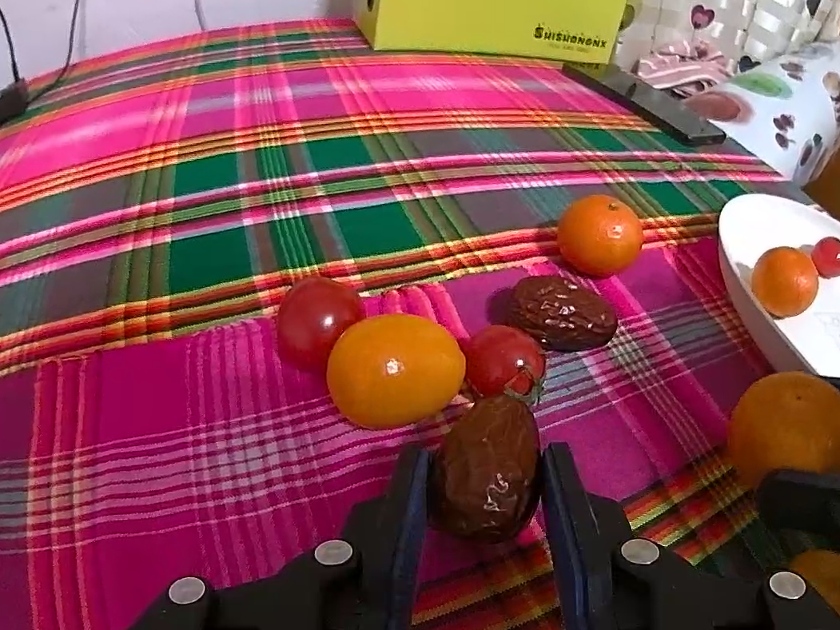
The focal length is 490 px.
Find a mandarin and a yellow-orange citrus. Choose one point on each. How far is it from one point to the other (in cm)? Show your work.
Mandarin: at (599, 235), depth ≈ 19.4 cm
Yellow-orange citrus: at (395, 371), depth ≈ 12.8 cm
Gap across the image ≈ 8.6 cm
Depth gap = 19.4 - 12.8 = 6.6 cm
Distance = √(gap across the image² + depth gap²) = √(8.6² + 6.6²) = 10.8 cm
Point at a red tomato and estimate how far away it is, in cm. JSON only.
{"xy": [319, 319], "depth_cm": 14.5}
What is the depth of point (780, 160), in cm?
49.1
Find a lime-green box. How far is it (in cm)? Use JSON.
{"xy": [493, 3], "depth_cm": 39.9}
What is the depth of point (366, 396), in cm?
12.6
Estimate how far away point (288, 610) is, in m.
0.062
